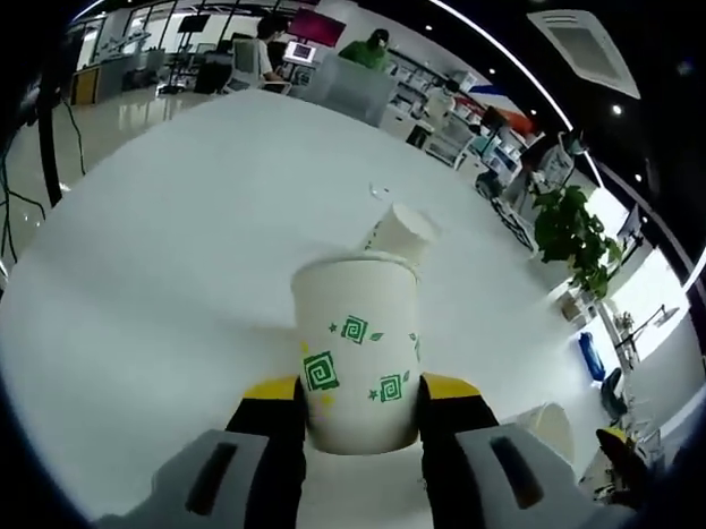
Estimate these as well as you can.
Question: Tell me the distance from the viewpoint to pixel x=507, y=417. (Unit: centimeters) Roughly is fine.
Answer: About 19 centimeters

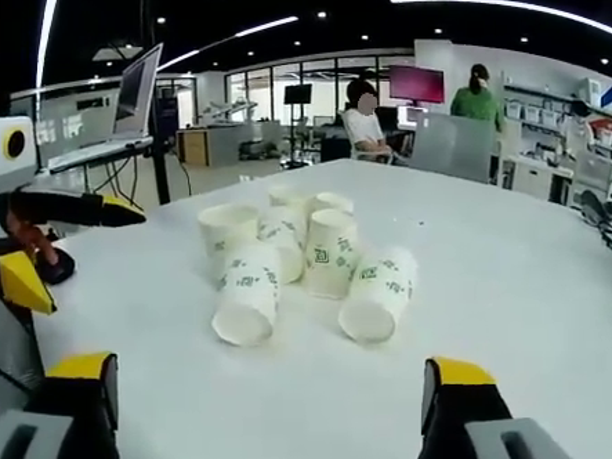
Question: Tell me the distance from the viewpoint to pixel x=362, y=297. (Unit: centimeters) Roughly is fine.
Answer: About 24 centimeters

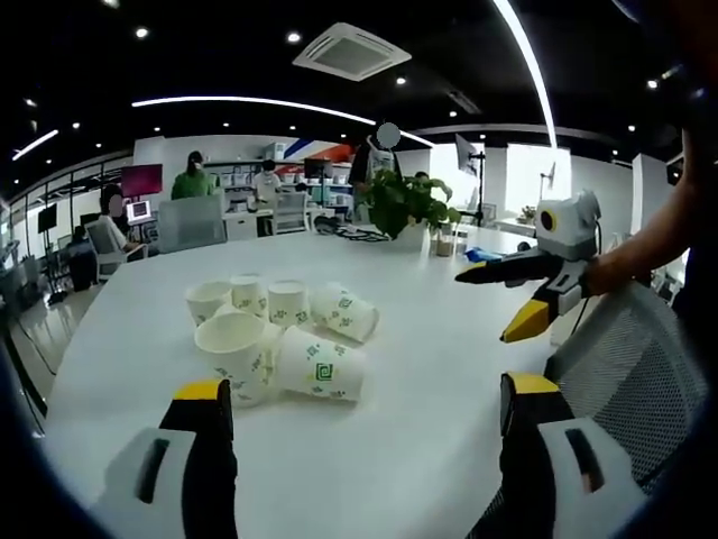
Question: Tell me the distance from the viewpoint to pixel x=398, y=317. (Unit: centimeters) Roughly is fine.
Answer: About 40 centimeters

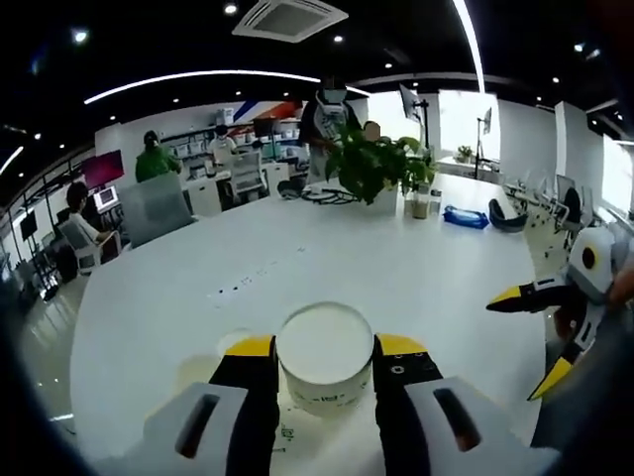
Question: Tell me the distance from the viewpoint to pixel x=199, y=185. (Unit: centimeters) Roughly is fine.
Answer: About 224 centimeters

